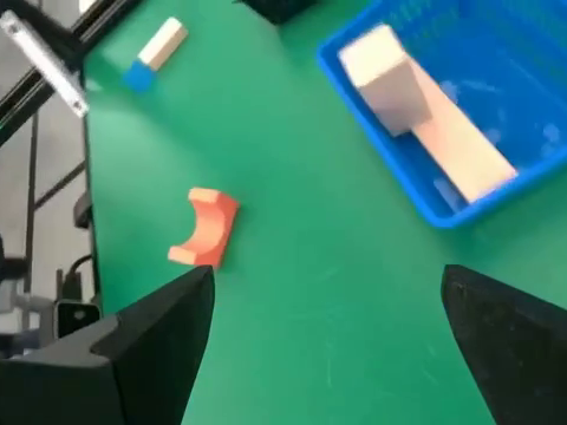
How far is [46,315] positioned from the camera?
0.336 metres

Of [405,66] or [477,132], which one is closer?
[405,66]

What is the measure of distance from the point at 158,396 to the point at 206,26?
425mm

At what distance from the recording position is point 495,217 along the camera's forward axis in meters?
0.213

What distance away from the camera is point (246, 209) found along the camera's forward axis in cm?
31.1

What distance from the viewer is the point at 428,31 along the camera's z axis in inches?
9.97

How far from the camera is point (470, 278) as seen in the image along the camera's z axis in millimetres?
93

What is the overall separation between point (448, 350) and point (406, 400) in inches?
1.44

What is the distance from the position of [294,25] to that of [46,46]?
37.4 centimetres

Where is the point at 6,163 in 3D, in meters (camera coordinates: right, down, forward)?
(-1.948, -0.345, 2.694)

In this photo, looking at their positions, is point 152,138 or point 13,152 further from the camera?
point 13,152

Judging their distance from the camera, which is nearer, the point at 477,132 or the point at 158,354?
the point at 158,354

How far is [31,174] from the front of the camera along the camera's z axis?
2454 millimetres

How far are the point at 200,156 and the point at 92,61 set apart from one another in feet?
1.003

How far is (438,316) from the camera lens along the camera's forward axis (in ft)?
0.700

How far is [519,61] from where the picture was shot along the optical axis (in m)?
0.225

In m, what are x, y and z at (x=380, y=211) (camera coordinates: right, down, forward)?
(0.064, 0.000, 0.250)

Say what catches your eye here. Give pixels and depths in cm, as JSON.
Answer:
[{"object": "red arch block", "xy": [203, 227], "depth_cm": 31.2}]
